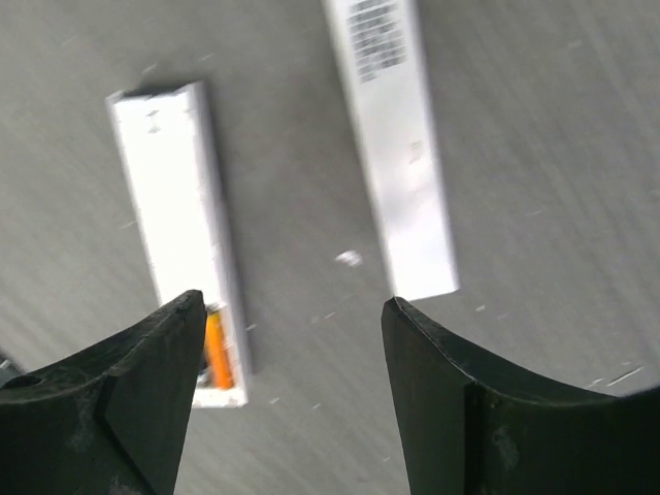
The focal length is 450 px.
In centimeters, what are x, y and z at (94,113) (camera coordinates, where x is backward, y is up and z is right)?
(-18.2, 5.6, -10.0)

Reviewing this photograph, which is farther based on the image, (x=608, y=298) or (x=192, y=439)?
(x=192, y=439)

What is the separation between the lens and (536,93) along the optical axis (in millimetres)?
177

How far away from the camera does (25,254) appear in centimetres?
21.0

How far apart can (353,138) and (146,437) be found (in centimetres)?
13.6

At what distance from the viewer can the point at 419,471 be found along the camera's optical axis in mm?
104

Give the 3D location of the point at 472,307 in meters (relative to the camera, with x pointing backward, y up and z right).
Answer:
(-0.218, -0.029, 0.068)

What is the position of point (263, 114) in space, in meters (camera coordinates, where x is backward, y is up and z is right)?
(-0.181, 0.054, -0.028)

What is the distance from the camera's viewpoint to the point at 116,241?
20.6cm

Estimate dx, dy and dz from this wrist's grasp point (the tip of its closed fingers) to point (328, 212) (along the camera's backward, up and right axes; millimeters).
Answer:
(-50, 33, 12)

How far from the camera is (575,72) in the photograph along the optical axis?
174 millimetres

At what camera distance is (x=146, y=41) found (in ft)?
0.557

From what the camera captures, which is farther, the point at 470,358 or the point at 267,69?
the point at 267,69

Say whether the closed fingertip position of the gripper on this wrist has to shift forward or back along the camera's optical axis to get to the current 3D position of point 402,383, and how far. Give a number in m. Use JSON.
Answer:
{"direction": "back", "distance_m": 0.030}

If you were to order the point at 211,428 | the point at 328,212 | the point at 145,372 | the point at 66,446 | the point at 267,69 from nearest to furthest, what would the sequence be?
the point at 66,446
the point at 145,372
the point at 267,69
the point at 328,212
the point at 211,428

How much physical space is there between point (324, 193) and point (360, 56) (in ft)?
0.186

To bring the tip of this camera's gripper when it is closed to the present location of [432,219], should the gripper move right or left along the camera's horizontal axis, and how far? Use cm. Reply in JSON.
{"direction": "right", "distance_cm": 5.7}

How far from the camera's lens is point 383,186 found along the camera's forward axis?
0.192 m

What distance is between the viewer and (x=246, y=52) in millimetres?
171

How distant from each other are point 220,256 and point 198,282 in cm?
1.5

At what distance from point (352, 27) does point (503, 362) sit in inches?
5.24

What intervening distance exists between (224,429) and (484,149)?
0.669 feet

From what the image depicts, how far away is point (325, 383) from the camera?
0.239m

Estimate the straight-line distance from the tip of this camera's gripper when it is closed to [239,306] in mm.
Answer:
77

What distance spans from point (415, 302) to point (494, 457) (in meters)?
0.153

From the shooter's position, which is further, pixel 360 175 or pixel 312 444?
pixel 312 444

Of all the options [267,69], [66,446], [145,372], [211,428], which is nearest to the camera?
[66,446]
